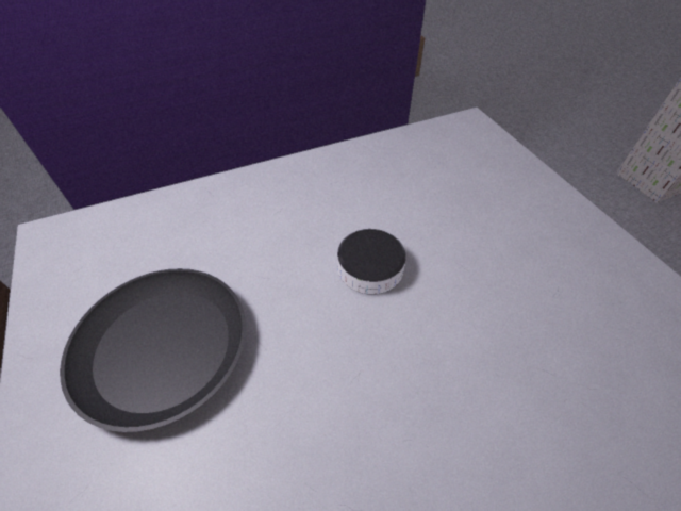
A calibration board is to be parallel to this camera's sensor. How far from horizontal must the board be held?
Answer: around 39°
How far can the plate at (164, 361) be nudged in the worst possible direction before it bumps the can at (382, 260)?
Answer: around 124 mm
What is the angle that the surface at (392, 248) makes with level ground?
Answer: around 0°
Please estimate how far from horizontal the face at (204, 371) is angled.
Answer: around 0°
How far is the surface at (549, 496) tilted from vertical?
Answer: around 90°
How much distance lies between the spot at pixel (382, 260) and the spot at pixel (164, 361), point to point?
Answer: around 269 mm
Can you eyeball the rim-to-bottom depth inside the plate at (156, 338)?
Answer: around 18 mm
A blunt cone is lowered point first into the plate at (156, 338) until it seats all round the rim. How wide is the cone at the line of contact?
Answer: around 181 mm
